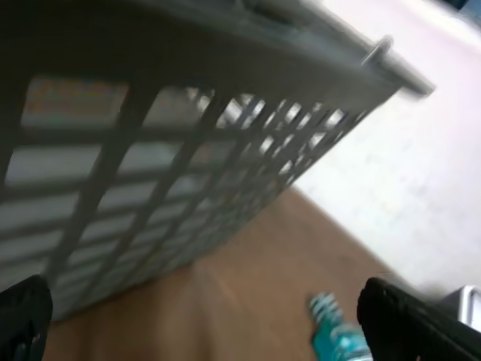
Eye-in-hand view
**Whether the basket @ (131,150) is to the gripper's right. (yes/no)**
No

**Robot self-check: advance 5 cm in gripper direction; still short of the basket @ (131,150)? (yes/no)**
No

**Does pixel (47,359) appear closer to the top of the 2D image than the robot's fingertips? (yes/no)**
No

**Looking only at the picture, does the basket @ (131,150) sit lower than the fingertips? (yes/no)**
No

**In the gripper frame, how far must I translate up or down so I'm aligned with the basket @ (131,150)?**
Up by 3.1 cm

